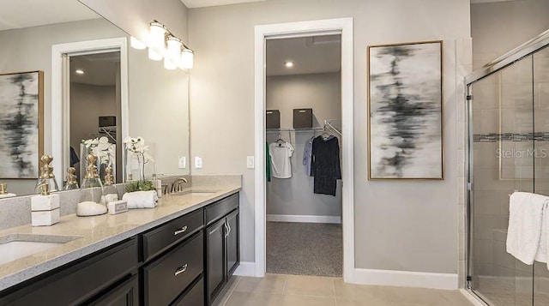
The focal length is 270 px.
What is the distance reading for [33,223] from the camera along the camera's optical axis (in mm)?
1232

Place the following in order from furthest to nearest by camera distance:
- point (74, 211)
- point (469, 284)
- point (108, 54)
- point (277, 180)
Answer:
point (277, 180), point (469, 284), point (108, 54), point (74, 211)

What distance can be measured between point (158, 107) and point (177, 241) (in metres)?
1.32

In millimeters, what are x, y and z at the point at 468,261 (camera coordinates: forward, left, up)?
(2350, -1665, -926)

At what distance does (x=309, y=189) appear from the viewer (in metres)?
4.91

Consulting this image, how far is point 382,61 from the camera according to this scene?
2.46m

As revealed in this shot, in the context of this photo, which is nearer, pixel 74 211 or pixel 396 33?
pixel 74 211

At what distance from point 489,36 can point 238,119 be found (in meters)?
2.64

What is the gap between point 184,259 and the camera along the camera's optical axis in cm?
162

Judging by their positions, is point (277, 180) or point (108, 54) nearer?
point (108, 54)

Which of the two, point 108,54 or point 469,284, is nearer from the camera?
point 108,54

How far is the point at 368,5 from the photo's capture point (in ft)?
8.21

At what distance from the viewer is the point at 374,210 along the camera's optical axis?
8.22 feet

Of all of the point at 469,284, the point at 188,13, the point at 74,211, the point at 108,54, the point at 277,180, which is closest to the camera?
the point at 74,211

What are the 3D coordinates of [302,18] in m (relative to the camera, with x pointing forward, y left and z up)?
(2.59, -0.26, 1.27)

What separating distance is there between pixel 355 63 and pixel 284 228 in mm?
2944

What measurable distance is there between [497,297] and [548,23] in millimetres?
2653

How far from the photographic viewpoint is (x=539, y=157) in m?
1.87

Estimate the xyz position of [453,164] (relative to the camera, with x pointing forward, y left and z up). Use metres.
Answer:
(2.40, -1.57, -0.10)

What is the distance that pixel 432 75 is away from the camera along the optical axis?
239cm

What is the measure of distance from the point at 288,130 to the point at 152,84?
2.87 m

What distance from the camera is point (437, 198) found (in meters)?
2.43

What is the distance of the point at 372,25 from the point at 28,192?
2746 millimetres
